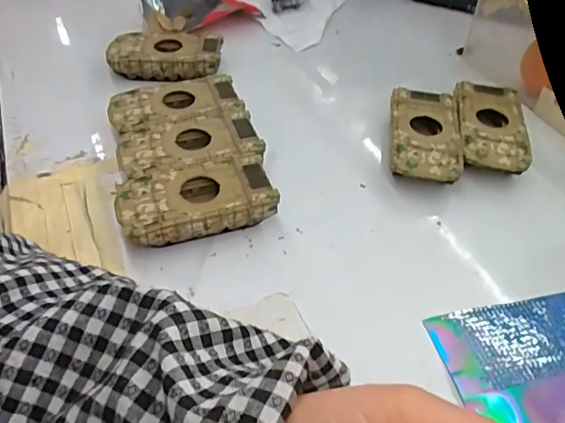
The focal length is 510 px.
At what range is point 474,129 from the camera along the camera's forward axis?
1.246ft

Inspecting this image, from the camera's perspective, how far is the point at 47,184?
35.5 centimetres

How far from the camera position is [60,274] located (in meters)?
0.24

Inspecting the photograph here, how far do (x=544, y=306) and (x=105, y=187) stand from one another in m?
0.29

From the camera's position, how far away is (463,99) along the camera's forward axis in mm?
407

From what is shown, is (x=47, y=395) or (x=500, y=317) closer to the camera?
(x=47, y=395)

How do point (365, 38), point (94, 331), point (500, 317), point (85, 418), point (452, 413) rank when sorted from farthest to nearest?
1. point (365, 38)
2. point (500, 317)
3. point (94, 331)
4. point (85, 418)
5. point (452, 413)

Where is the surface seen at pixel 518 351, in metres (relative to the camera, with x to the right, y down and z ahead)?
(0.130, 0.077, 0.279)

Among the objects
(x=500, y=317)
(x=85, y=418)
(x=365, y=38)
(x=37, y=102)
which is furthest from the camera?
(x=365, y=38)

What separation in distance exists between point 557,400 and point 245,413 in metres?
0.20

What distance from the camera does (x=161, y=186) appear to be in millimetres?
323

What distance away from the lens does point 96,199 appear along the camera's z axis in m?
0.34

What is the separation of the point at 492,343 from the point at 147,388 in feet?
0.66

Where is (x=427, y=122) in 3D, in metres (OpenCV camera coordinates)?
(0.111, -0.068, 0.389)

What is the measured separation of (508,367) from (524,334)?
0.03 metres

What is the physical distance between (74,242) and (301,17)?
13.36 inches

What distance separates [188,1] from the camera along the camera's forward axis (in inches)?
21.32

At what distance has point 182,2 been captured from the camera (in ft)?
1.77

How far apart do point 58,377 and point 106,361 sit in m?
0.02

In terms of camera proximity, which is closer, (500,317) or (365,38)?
(500,317)

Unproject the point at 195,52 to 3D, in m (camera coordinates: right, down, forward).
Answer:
(-0.074, -0.136, 0.433)

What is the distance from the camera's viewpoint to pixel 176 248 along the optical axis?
1.054 ft

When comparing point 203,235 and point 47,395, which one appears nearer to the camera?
point 47,395
